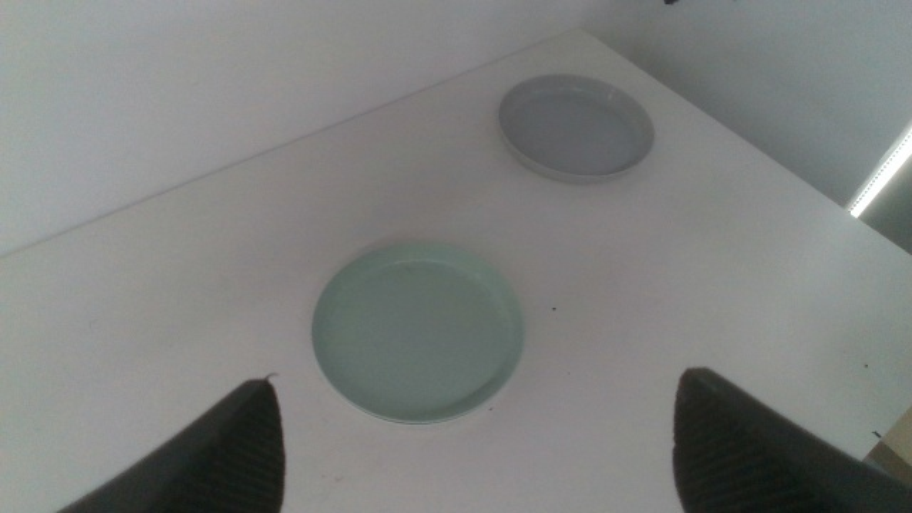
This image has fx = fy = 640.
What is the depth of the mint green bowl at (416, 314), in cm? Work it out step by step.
Actual size ~ 18.5 cm
Opposite edges: (312, 332), (522, 332)
Size in the image = 522 - 312 = 210 px
Depth = focal length * actual size / size in the image = 640 * 18.5 / 210 = 56.4 cm
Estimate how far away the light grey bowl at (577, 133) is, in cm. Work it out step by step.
Actual size ~ 18.0 cm
Opposite edges: (500, 128), (653, 128)
Size in the image = 653 - 500 = 153 px
Depth = focal length * actual size / size in the image = 640 * 18.0 / 153 = 75.3 cm
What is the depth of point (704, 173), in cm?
73.7
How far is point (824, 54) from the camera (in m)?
0.79
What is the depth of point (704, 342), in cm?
59.3
